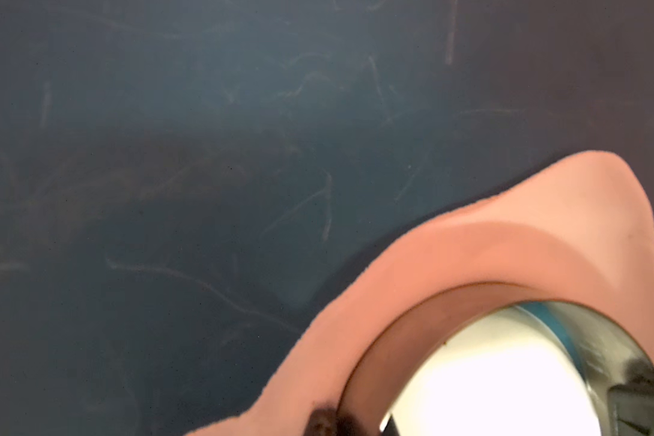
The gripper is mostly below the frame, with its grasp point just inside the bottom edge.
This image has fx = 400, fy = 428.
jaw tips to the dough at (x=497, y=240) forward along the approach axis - 3.2 cm
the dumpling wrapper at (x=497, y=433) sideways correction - Right by 3.8 cm
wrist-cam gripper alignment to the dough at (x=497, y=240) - Right by 4.0 cm; up by 2.8 cm
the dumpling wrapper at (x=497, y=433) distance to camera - 10.6 cm
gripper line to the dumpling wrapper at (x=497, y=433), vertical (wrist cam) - Down by 1.2 cm
